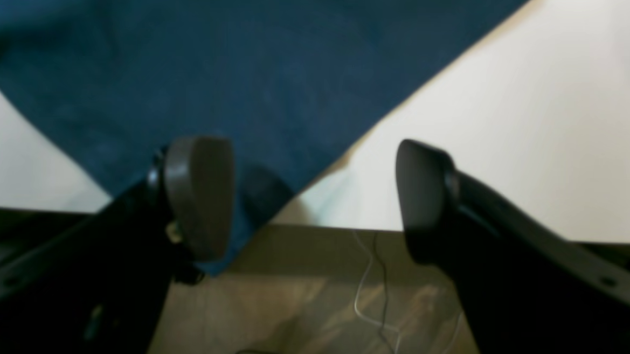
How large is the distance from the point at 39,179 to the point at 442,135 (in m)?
0.175

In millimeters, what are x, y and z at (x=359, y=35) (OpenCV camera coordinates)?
(18, -58, 123)

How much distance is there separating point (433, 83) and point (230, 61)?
0.088 meters

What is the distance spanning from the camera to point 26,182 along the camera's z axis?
11.9 centimetres

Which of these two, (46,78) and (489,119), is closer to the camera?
(46,78)

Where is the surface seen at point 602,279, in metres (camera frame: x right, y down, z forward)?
(0.049, 0.017, 0.049)

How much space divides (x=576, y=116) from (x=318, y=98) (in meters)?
0.130

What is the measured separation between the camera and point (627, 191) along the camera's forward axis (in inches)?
6.30

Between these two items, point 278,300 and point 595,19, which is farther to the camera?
point 278,300

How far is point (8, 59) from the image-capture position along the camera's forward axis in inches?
4.23

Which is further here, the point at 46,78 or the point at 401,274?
the point at 401,274

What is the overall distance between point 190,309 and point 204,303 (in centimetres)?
4.8

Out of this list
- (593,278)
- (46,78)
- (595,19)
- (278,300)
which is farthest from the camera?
(278,300)

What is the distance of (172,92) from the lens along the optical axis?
0.119 meters

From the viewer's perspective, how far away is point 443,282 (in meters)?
1.032

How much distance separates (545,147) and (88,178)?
0.212 metres

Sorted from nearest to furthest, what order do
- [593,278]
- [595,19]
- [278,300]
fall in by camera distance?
[593,278] → [595,19] → [278,300]

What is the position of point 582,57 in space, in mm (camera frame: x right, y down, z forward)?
(127, -57, 140)

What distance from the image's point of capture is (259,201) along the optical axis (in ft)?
0.433

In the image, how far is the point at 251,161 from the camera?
0.421 ft

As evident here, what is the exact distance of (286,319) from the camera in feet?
3.228

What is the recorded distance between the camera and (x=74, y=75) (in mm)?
112

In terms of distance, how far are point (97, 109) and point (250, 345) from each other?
1.061 meters
